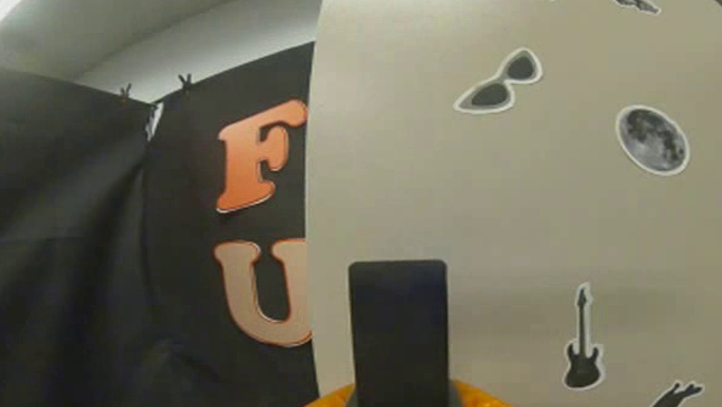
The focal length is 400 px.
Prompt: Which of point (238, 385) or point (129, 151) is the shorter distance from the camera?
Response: point (238, 385)

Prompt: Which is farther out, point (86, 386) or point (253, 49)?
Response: point (253, 49)

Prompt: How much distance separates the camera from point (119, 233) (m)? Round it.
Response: about 1.01 m

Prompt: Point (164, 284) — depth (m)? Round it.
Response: about 0.97 m

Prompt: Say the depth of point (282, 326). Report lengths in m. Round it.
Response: about 0.81 m

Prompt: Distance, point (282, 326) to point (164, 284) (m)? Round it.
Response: about 0.41 m

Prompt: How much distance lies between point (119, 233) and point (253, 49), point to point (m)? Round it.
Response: about 1.08 m

